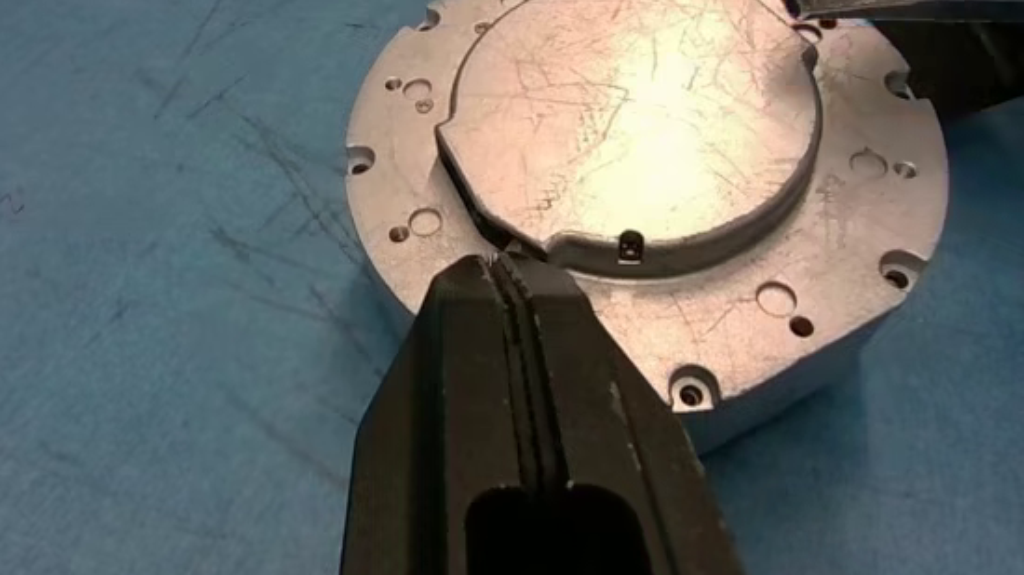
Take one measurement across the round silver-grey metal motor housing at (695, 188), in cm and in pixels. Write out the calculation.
True span ≈ 9.4 cm
Opposite edges: (387, 45), (908, 288)
Span in the image = √((908 − 387)² + (288 − 45)²) = 575 px
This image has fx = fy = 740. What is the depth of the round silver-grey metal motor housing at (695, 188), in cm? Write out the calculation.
Depth = focal length × true span ÷ span in the image = 740 × 9.4 ÷ 575 = 12.1 cm
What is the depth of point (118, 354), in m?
0.14
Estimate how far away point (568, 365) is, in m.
0.07
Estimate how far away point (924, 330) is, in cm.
13.5
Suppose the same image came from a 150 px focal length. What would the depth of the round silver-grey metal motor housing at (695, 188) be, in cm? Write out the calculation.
Depth = focal length × true span ÷ span in the image = 150 × 9.4 ÷ 575 = 2.5 cm
